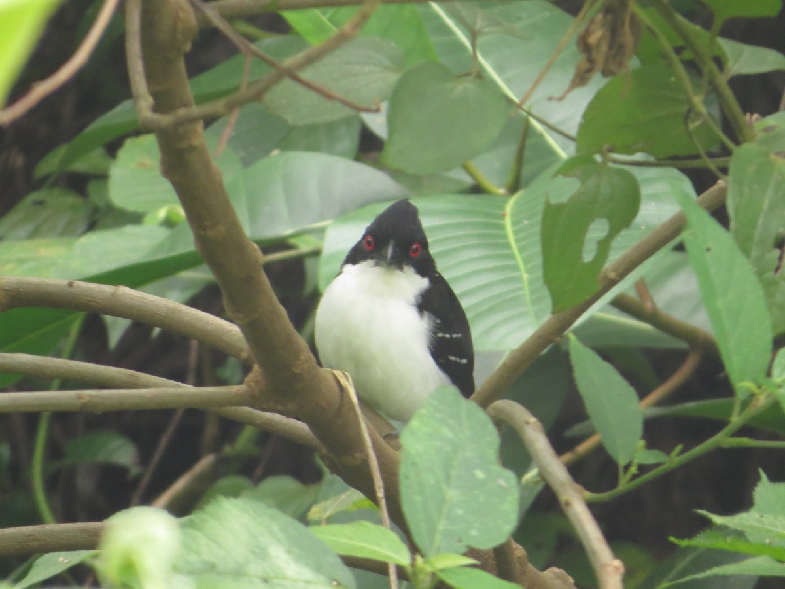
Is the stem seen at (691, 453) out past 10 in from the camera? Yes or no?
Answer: Yes.
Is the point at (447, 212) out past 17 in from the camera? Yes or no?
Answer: Yes.
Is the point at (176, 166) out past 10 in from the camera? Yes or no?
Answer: Yes.
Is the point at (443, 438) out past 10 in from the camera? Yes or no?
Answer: Yes.
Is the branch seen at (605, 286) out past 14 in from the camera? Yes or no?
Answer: Yes.
